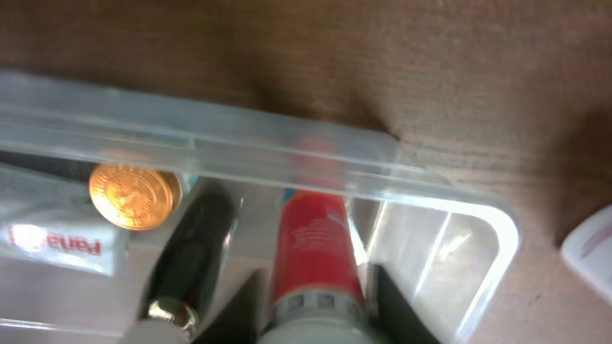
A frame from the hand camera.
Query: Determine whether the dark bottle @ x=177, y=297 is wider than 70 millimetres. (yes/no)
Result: no
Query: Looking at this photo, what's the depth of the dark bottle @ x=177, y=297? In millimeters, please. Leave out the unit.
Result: 138
